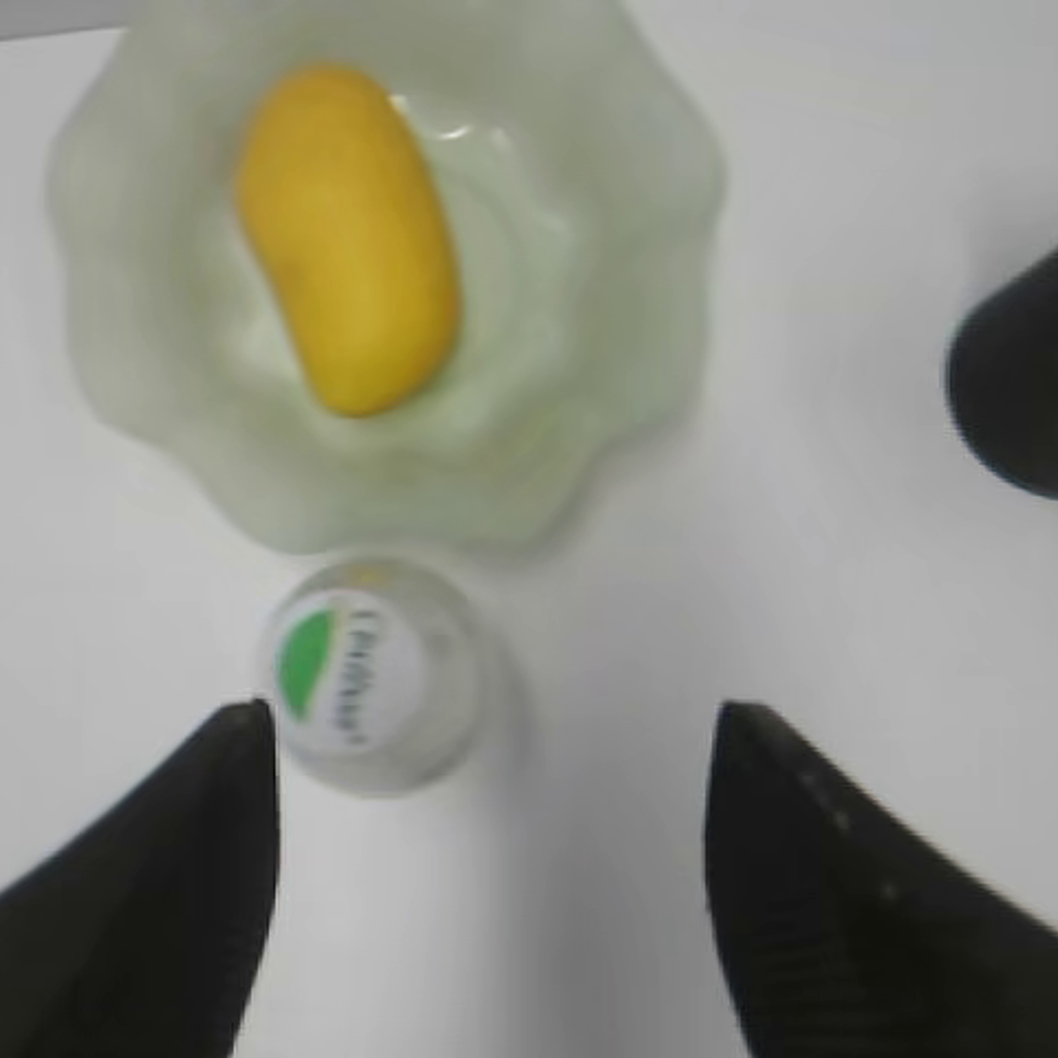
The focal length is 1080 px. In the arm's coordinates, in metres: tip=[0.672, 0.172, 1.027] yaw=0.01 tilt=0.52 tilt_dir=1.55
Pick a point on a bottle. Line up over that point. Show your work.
Bottle: at (375, 660)
Going straight down, the gripper lands at: (465, 695)
Offset right in the picture ≈ -0.019 m
Offset up in the picture ≈ 0.012 m
Picture right, in the arm's axes = (cos(yaw), sin(yaw)) = (cos(0.01), sin(0.01)) = (1.000, 0.010)
Picture up, in the arm's axes = (-sin(yaw), cos(yaw)) = (-0.010, 1.000)
Move = offset right × picture right + offset up × picture up = -0.019 × (1.000, 0.010) + 0.012 × (-0.010, 1.000) = (-0.019, 0.012) m
Target = tip + move = (0.672, 0.172) + (-0.019, 0.012) = (0.653, 0.184) m
Length of the move = √((-0.019)² + 0.012²) = 0.022 m
Lined up already (within 0.02 m)? 0.022 ≥ 0.02, so no
